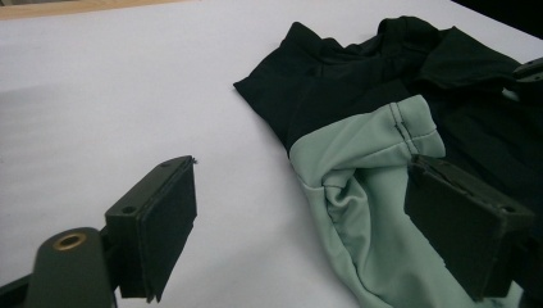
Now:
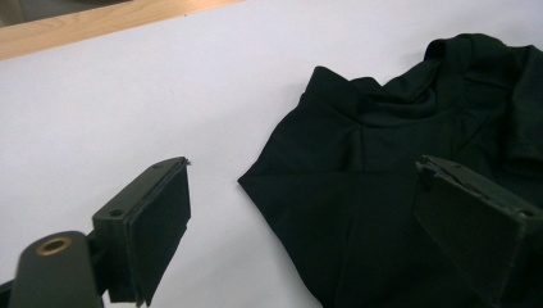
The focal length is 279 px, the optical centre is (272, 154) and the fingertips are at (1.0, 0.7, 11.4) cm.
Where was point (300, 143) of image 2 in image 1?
[279, 69]
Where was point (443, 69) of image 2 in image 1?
[386, 38]
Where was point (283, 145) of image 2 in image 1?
[267, 70]
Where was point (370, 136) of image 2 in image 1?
[328, 69]
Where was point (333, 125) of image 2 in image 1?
[303, 62]
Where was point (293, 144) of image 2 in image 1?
[274, 70]
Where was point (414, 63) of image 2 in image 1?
[367, 38]
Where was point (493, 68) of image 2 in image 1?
[423, 41]
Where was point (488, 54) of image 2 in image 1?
[417, 29]
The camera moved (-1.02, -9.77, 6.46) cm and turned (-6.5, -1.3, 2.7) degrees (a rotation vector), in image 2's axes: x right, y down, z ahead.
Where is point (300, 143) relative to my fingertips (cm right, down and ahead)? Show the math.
Match in image 1: (279, 69)
Lens distortion: small
Corrected for the turn = (279, 69) rotated by (6.5, 1.3, -2.7) degrees = (281, 33)
Parallax in y = 33 − 143 = -110 px
Pixels from centre = 33 − 154 = -121 px
Depth = (focal length × move down − pixels from centre × move ahead) / parallax = (279 × (-9.77) − (-121) × 6.46) / (-110) = (-2725.83 − (-781.66)) / (-110) = -1944.17 / (-110) = 17.7 cm
Right of the camera = (x − centre x) × depth / focal length = (300 − 272) × 17.7 / 279 = 1.8 cm
Down from the camera = (y − centre y) × depth / focal length = (143 − 154) × 17.7 / 279 = -0.7 cm
Offset = (right, down, depth) − fingertips = (1.8, -0.7, 17.7) − (1.0, 0.7, 11.4) = (0.8, -1.4, 6.3) cm
If I closed now, would that point be between the fingertips? no
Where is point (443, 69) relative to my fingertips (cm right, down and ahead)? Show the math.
Match in image 1: (386, 38)
Lens distortion: small
Corrected for the turn = (386, 38) rotated by (6.5, 1.3, -2.7) degrees = (394, -8)
Parallax in y = -8 − 69 = -77 px
Pixels from centre = -8 − 154 = -162 px
Depth = (focal length × move down − pixels from centre × move ahead) / parallax = (279 × (-9.77) − (-162) × 6.46) / (-77) = (-2725.83 − (-1046.52)) / (-77) = -1679.31 / (-77) = 21.8 cm
Right of the camera ≈ 13.6 cm
Down from the camera ≈ -6.6 cm
Offset = (right, down, depth) − fingertips = (13.6, -6.6, 21.8) − (1.0, 0.7, 11.4) = (12.6, -7.3, 10.4) cm
If I closed now, would that point be between the fingertips? no
